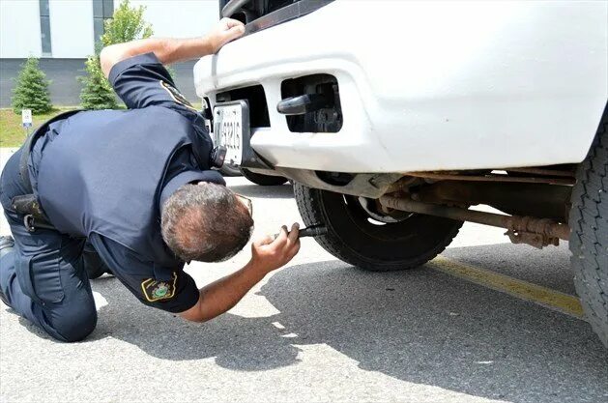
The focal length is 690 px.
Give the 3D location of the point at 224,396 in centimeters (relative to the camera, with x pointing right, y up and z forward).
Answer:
(-22, -54, 191)

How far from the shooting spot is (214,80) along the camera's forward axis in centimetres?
231

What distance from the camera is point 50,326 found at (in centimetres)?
241

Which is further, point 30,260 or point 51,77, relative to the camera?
point 51,77

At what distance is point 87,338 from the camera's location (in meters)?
2.44

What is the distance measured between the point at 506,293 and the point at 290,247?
112 centimetres

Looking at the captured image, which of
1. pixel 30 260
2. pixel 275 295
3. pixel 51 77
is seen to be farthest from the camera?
pixel 51 77

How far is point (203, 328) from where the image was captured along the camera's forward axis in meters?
2.50

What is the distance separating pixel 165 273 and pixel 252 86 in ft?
2.06

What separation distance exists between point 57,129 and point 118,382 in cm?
89

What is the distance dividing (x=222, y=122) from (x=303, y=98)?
56 cm

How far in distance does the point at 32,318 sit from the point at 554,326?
6.08ft

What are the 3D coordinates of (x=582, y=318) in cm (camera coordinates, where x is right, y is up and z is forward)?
(100, -42, 248)

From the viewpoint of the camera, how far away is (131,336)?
244cm

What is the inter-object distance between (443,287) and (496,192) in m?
0.57

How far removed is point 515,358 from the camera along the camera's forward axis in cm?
212

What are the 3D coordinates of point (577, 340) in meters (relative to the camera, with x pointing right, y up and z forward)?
(0.89, -0.46, 2.25)

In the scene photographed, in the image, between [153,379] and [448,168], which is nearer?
[448,168]

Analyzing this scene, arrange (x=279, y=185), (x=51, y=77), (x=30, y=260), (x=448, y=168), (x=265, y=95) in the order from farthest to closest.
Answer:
(x=51, y=77) → (x=279, y=185) → (x=30, y=260) → (x=265, y=95) → (x=448, y=168)

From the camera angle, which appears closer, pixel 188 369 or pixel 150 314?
pixel 188 369

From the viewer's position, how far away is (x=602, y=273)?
5.29 feet

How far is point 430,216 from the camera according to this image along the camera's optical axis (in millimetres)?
3129

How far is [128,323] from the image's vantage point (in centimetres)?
258
